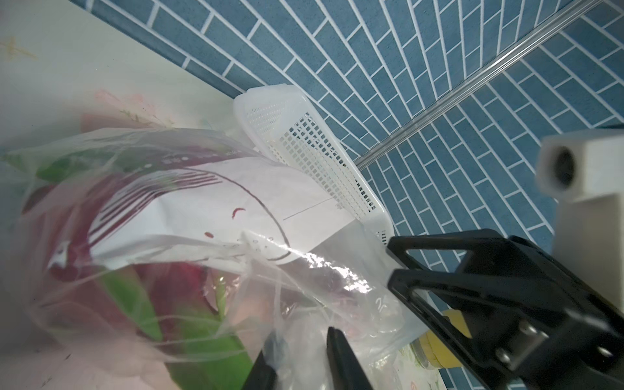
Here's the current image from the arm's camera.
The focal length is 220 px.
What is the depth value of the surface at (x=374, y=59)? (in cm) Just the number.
49.6
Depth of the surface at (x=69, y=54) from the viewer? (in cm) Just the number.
23.5
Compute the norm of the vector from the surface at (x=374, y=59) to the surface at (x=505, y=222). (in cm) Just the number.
51.3
